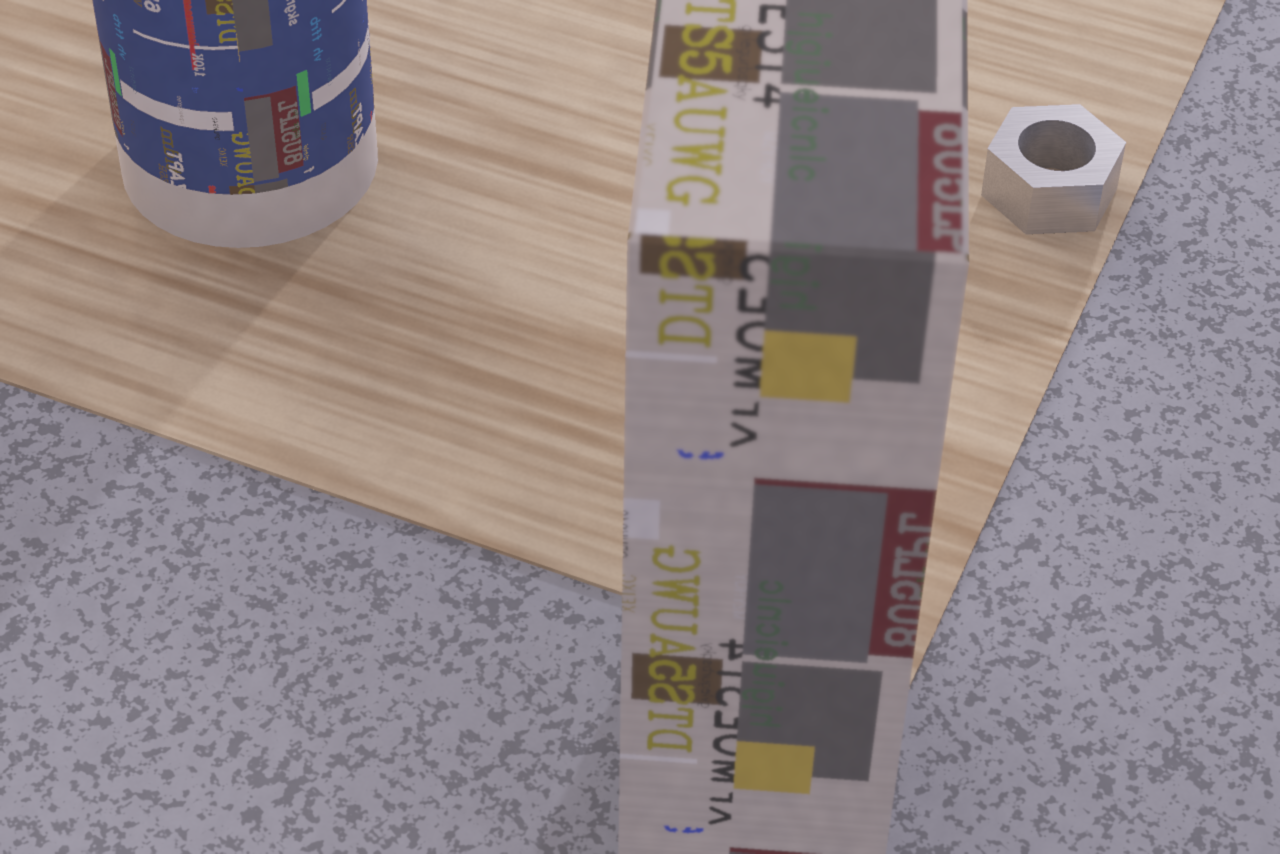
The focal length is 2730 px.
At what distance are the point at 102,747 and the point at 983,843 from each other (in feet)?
0.51

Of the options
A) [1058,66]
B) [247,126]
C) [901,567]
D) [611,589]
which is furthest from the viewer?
[1058,66]

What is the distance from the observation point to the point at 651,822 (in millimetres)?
406

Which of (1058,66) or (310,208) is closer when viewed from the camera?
(310,208)

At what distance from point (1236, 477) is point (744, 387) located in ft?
0.73

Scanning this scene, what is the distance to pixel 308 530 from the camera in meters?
0.52

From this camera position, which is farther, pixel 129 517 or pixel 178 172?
pixel 178 172

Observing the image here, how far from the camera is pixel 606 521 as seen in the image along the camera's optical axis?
52.1 centimetres

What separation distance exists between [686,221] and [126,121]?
0.27 metres

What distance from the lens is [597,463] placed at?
531mm

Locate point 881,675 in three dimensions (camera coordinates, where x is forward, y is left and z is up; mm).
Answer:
(376, -33, -34)

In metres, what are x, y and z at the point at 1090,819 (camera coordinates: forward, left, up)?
(0.477, -0.079, -0.069)

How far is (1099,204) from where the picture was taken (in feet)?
1.88

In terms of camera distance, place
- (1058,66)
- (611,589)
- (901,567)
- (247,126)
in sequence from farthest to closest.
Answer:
(1058,66) > (247,126) > (611,589) > (901,567)

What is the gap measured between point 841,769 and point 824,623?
0.109 ft

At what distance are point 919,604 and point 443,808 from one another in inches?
5.52

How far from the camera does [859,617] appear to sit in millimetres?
367

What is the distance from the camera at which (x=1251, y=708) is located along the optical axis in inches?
19.45

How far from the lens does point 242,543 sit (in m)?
0.52

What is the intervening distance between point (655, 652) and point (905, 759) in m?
0.12

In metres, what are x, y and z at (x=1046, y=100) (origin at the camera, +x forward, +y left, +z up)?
(0.607, -0.090, 0.073)

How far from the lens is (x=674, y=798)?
1.314ft

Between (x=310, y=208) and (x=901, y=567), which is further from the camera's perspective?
(x=310, y=208)
